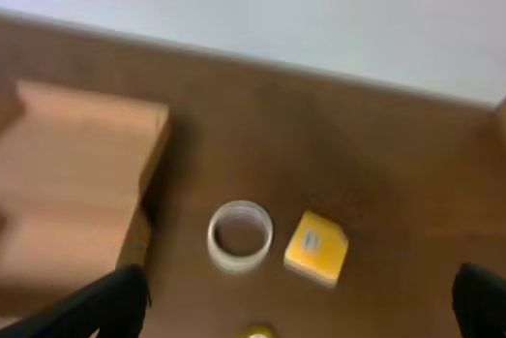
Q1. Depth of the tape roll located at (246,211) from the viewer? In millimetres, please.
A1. 481 mm

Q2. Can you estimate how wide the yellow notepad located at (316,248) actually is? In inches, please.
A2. 3.3 in

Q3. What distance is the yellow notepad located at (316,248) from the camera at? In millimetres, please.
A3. 464 mm

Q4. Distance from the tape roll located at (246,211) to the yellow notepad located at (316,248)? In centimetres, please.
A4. 12.0 cm

